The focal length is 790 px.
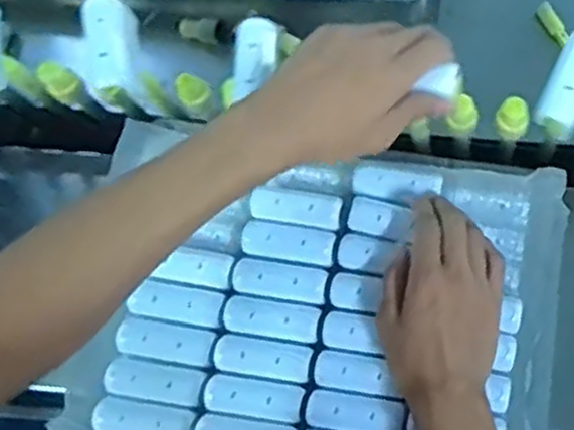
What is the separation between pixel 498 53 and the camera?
844 mm

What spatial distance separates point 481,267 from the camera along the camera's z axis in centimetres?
60.3

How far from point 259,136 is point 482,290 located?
20.9cm

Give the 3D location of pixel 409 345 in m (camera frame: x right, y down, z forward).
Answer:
(0.091, 0.096, 0.585)

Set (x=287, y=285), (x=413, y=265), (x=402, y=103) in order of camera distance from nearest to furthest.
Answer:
(x=402, y=103)
(x=413, y=265)
(x=287, y=285)

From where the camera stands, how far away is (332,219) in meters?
0.674

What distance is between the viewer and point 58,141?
91.7 centimetres

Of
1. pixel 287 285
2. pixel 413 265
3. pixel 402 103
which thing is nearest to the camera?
pixel 402 103

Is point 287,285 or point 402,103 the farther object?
point 287,285

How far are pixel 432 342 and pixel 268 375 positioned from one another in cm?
14.5

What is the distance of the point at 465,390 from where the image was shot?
1.845 feet

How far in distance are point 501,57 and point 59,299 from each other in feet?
1.776

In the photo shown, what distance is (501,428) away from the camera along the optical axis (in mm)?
606

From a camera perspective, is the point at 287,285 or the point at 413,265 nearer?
the point at 413,265

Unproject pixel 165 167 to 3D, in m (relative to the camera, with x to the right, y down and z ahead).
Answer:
(-0.074, -0.031, 0.532)

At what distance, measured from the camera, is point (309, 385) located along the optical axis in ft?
2.124

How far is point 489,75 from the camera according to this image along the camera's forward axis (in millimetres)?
851

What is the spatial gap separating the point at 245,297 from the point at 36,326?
0.205 meters

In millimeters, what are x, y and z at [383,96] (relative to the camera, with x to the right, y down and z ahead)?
(66, -80, 534)

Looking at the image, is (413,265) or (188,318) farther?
(188,318)

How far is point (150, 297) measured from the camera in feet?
2.247

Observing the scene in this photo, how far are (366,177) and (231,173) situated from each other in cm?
17.1

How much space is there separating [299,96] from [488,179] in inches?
8.80
